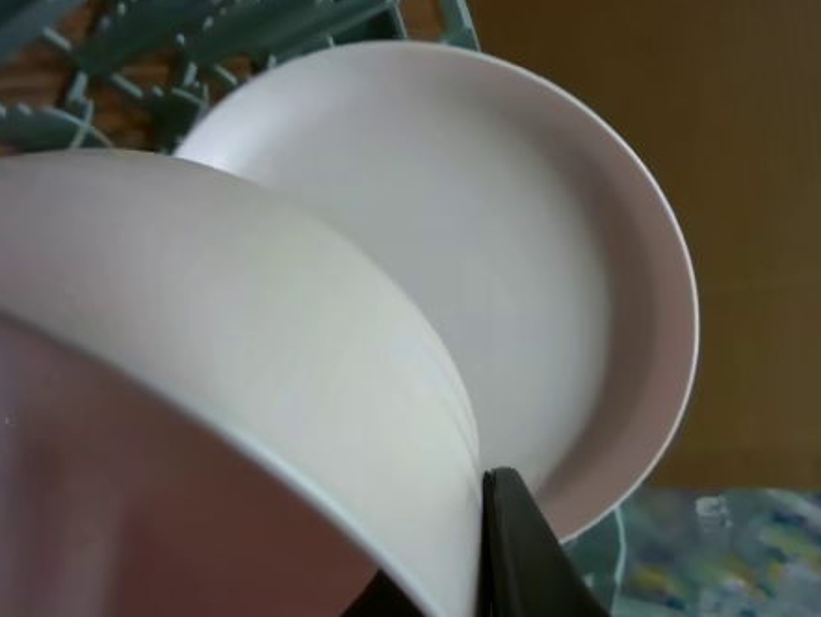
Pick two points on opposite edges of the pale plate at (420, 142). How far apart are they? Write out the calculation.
Real size ≈ 16.0 cm
Opposite edges: (309, 55), (675, 425)
Size in the image = sqrt((675 - 309)^2 + (425 - 55)^2) = 520 px
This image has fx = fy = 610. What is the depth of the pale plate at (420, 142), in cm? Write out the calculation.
Depth = focal length * real size / size in the image = 610 * 16.0 / 520 = 18.8 cm
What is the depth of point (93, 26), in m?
0.220
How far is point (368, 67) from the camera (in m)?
0.172
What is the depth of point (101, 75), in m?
0.223
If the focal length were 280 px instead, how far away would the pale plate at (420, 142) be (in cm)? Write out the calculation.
Depth = focal length * real size / size in the image = 280 * 16.0 / 520 = 8.6 cm
